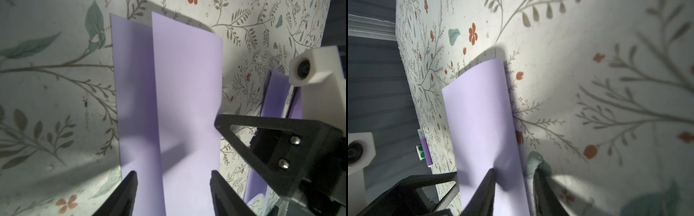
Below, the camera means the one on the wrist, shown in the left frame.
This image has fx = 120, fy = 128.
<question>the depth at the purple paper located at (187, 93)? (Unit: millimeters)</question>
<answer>116</answer>
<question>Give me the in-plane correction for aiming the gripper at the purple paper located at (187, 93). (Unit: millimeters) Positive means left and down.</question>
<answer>-14, -47</answer>
